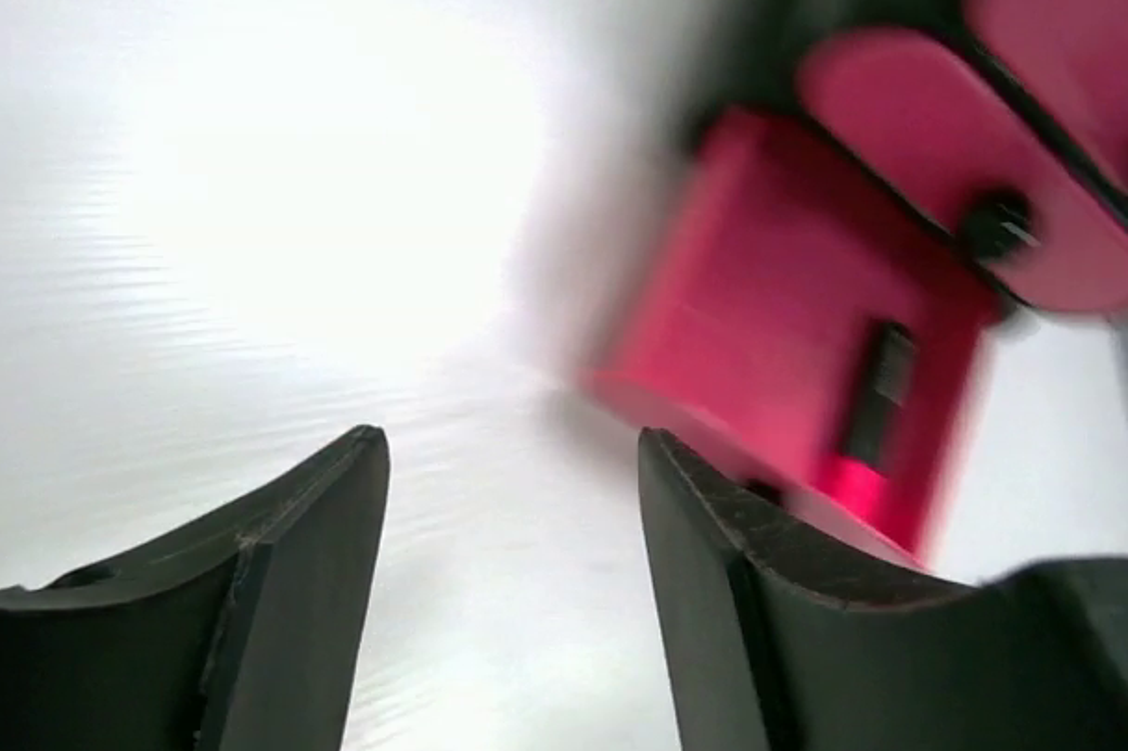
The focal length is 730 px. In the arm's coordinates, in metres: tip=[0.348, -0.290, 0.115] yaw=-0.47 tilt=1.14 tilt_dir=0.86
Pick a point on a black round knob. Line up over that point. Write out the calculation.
Black round knob: pixel (999, 223)
Where the gripper would land: (381, 464)
Error right in the image ~ 0.198 m
Error up in the image ~ 0.086 m
Image right, in the arm's axes = (cos(yaw), sin(yaw)) = (cos(-0.47), sin(-0.47)) = (0.892, -0.453)
Image up, in the arm's axes = (-sin(yaw), cos(yaw)) = (0.453, 0.892)
Move = error right * image right + error up * image up = 0.198 * (0.892, -0.453) + 0.086 * (0.453, 0.892) = (0.216, -0.013) m
New position = tip + move = (0.348, -0.290) + (0.216, -0.013) = (0.564, -0.303) m
Distance to move = sqrt(0.216**2 + (-0.013)**2) = 0.216 m
Already lined up (within 0.02 m)? 0.216 >= 0.02, so no
